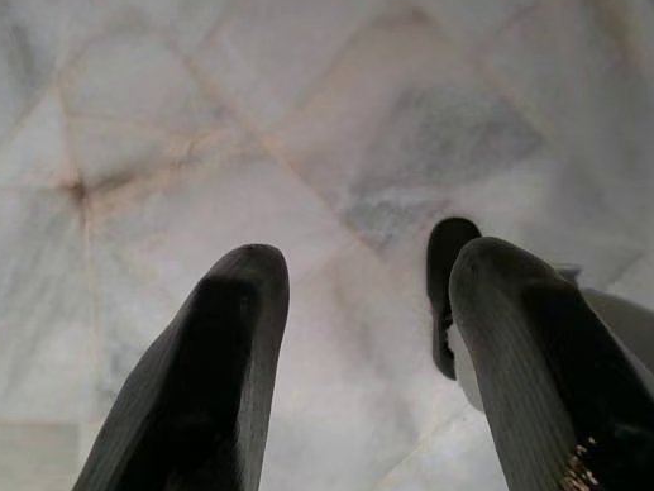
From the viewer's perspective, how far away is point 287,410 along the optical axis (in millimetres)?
674

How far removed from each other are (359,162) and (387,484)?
41.3 cm

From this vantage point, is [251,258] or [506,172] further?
[506,172]

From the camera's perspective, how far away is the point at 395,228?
0.646m

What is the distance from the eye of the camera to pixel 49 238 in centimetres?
69.7

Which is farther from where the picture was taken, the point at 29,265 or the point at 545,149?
the point at 29,265

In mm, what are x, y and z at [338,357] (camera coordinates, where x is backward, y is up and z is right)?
(-663, -143, 15)

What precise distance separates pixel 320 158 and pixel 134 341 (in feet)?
1.136

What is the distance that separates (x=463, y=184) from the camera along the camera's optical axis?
0.634 meters

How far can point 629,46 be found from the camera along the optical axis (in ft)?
1.989

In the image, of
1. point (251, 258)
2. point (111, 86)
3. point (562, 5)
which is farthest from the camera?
point (111, 86)

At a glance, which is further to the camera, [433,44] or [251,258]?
[433,44]

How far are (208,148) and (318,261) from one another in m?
0.204

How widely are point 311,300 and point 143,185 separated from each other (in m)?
0.268

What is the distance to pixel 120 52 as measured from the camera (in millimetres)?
671

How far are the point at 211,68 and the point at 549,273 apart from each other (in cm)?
64.5

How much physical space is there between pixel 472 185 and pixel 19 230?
605mm

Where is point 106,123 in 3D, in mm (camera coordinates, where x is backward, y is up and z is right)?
(-678, 162, -291)

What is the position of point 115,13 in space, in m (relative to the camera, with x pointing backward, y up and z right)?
(-0.669, 0.306, -0.279)

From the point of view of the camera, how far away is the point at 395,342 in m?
0.654

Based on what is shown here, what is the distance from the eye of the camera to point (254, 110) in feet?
2.152

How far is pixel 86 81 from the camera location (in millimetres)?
678

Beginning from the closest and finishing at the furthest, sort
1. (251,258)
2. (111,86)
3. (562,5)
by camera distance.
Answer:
(251,258) < (562,5) < (111,86)
